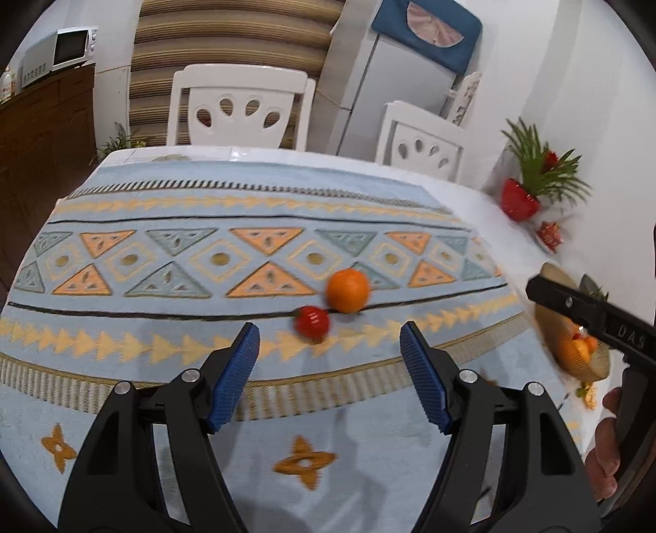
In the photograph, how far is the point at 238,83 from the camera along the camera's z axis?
0.471 m

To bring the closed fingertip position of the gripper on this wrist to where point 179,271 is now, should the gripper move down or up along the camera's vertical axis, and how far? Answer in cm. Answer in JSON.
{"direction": "up", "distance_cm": 2.6}

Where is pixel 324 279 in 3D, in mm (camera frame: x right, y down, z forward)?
(-3, 17, 258)

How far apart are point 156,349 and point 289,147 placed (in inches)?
67.71

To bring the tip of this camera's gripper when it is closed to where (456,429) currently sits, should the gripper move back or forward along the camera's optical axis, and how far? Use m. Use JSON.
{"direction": "back", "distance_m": 0.074}

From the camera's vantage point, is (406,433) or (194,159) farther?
(194,159)

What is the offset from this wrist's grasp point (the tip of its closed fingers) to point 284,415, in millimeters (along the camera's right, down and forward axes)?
(-31, 75, 26)

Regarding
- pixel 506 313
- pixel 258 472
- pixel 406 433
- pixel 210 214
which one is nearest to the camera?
pixel 258 472

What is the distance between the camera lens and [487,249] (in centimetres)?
41.0

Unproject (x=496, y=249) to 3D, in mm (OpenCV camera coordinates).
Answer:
(369, -29, 465)

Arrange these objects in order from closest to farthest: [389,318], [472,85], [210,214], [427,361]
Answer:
[427,361], [389,318], [210,214], [472,85]

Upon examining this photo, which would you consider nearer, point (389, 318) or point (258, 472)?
point (258, 472)

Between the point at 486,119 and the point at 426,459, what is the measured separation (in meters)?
0.993

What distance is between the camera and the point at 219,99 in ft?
1.583

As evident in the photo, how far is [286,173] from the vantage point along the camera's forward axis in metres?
0.407

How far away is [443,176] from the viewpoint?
0.764m

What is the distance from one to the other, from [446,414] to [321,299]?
0.606 feet

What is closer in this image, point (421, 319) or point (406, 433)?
point (406, 433)

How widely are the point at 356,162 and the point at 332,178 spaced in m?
0.152

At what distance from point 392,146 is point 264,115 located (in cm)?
36.2

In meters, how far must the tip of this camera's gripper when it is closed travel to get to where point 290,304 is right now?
0.102

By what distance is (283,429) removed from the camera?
14.9 centimetres

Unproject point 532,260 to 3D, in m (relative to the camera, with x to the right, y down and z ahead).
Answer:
(0.545, -0.006, 0.513)

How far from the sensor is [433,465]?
5.72 inches

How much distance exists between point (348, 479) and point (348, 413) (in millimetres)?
55

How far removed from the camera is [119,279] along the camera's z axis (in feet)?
0.591

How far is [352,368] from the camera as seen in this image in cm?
19.9
